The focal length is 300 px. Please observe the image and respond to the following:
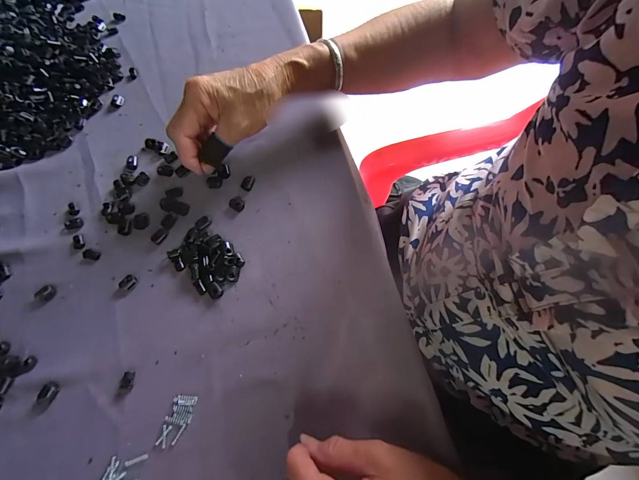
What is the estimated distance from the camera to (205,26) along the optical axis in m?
0.43

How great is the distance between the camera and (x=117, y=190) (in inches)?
12.95

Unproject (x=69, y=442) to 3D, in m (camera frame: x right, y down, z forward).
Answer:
(-0.203, 0.164, 0.244)

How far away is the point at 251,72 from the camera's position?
0.903 feet

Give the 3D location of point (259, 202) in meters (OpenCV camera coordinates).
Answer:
(-0.065, -0.041, 0.326)

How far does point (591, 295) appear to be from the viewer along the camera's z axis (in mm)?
179

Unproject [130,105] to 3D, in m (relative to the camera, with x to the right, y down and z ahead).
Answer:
(-0.241, -0.171, 0.384)

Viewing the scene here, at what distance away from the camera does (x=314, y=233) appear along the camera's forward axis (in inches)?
12.16

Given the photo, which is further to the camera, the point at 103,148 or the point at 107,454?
the point at 103,148

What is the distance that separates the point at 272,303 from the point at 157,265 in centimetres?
12.3

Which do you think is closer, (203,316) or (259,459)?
(259,459)

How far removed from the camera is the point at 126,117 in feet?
1.24

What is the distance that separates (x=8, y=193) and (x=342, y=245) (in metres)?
0.37

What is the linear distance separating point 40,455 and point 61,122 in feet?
1.15

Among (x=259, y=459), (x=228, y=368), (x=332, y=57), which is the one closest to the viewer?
(x=259, y=459)

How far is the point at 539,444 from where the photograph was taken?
0.28 meters

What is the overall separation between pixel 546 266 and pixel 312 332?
187mm

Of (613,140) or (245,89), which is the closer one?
(613,140)

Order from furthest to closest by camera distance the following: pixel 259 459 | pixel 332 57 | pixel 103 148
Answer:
pixel 103 148, pixel 332 57, pixel 259 459

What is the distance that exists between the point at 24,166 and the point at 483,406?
22.20 inches

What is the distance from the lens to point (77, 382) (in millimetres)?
260

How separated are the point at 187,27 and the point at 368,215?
0.39 meters

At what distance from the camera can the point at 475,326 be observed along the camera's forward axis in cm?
27.4
